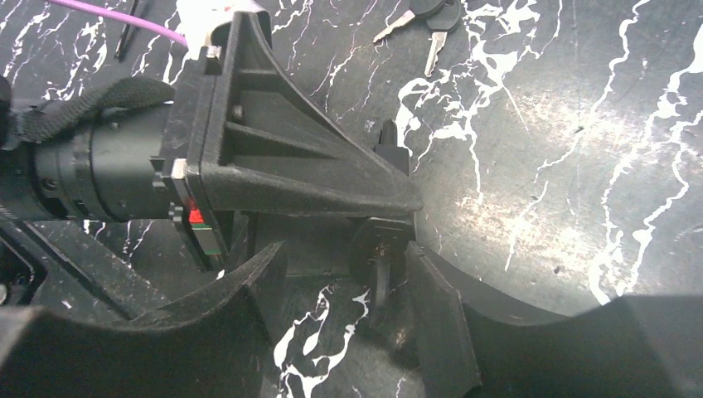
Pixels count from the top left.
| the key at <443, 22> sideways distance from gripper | right: 7 cm |
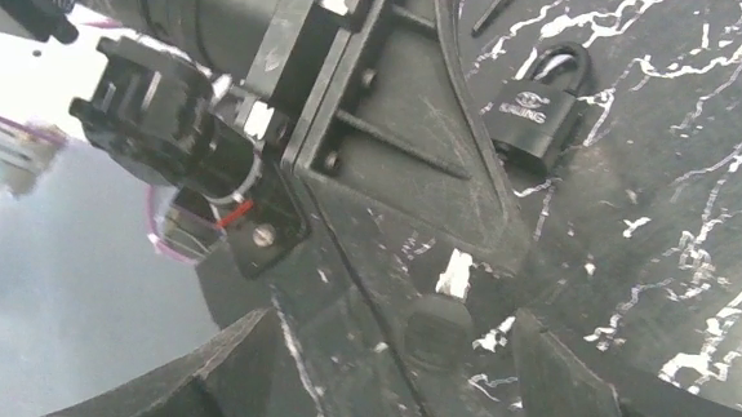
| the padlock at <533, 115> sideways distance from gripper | right: 9 cm |
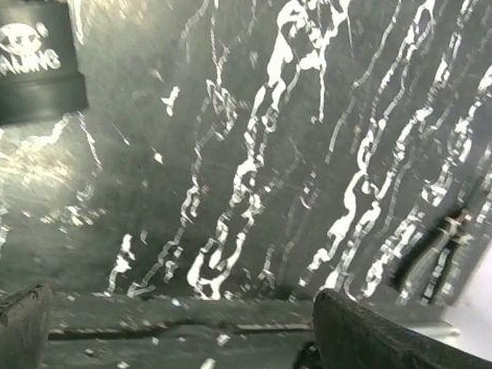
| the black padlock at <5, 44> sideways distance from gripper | left: 7 cm |
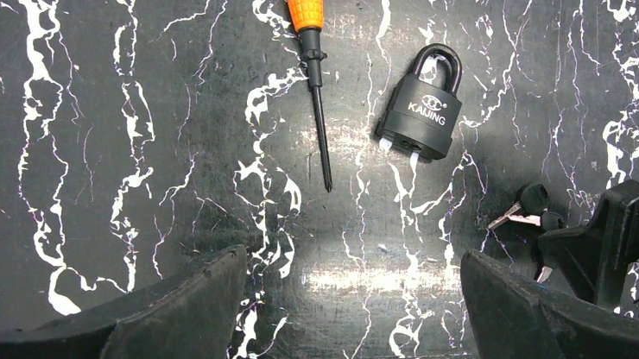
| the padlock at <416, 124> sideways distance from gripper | right: 5 cm |
